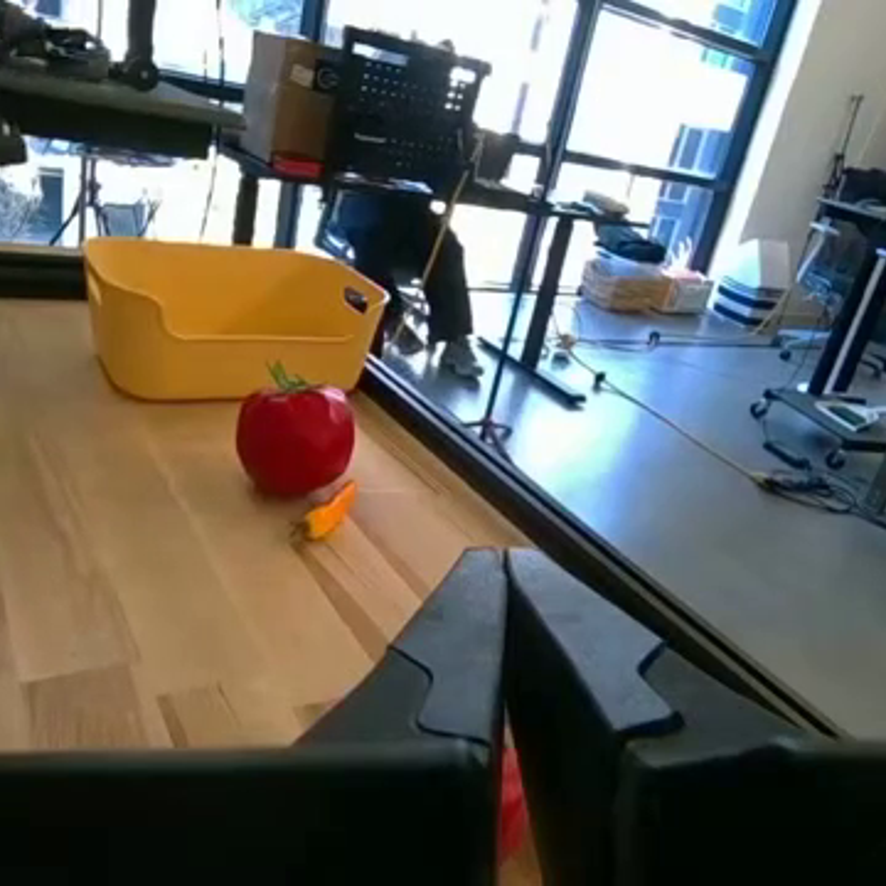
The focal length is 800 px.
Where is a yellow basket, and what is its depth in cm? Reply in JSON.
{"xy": [207, 311], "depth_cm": 64.7}
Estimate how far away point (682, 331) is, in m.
5.047
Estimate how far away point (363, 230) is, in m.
2.790
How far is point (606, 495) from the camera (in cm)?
266.7
